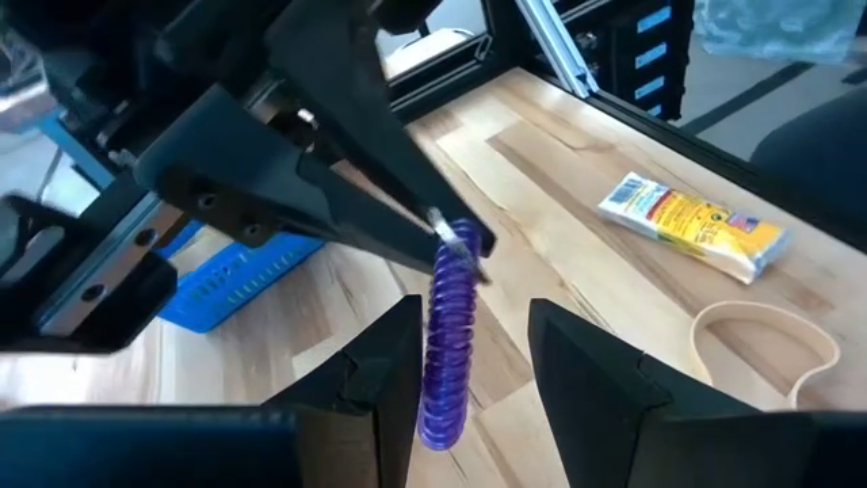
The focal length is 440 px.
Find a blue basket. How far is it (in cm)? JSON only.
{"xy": [241, 270], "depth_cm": 32.4}
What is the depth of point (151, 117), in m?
0.111
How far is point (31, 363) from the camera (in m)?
0.381
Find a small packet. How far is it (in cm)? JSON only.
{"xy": [718, 235], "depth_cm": 24.2}
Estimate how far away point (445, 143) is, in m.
0.420
